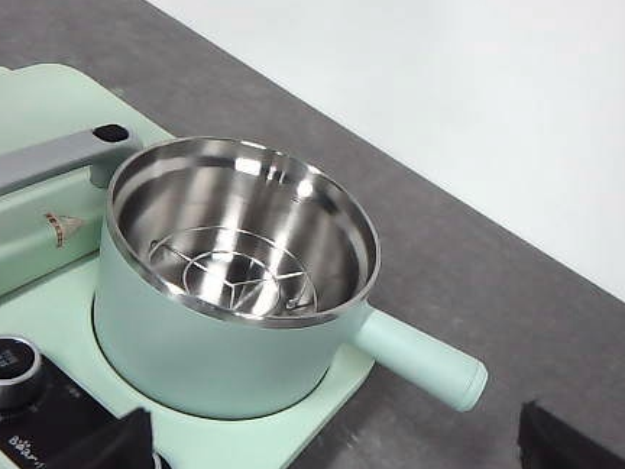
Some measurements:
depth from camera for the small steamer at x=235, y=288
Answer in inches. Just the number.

15.7

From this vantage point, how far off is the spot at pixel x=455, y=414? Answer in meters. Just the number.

0.495

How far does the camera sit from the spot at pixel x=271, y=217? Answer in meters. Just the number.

0.425

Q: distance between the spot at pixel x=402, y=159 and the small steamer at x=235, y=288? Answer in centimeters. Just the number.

42.5

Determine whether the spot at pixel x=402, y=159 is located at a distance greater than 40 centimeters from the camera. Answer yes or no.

Yes

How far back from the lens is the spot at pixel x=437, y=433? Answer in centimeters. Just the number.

47.5

